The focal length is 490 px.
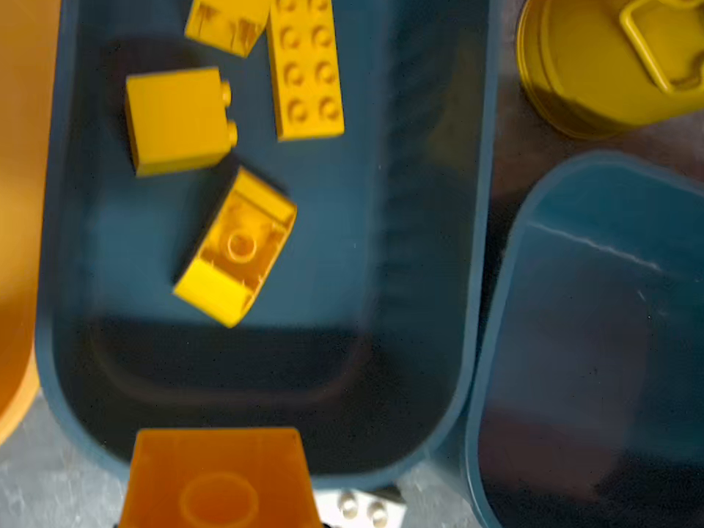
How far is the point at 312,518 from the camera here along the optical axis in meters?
0.08

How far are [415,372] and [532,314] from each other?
10.7 cm

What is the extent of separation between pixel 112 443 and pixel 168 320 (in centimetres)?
7.0

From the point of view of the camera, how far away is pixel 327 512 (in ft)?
0.77

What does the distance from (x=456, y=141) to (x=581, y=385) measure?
0.17m

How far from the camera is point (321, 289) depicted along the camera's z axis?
0.25 m

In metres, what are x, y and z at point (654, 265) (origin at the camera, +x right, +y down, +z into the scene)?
(0.165, 0.002, 0.342)

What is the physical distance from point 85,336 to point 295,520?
0.16 metres

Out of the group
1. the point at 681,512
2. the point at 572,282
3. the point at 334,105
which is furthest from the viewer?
the point at 681,512

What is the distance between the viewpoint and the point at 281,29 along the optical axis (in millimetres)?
234

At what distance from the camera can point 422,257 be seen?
23.7 cm

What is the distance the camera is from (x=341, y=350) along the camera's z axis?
25.5 centimetres

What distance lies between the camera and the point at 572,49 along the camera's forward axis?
0.917ft

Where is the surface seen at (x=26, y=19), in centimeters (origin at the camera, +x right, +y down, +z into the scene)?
(-14.3, -10.2, 19.1)

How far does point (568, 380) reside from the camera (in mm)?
318

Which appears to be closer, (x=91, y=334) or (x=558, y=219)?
(x=91, y=334)

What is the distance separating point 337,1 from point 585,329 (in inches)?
8.55

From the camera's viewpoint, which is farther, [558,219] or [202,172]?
[558,219]

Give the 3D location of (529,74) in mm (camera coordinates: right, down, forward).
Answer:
(89, -96, 305)

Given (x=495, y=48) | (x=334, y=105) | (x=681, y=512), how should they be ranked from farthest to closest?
(x=681, y=512), (x=334, y=105), (x=495, y=48)

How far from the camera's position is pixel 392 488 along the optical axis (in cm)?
27.1

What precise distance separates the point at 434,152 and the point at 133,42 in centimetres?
14.3

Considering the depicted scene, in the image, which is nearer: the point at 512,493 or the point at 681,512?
the point at 512,493
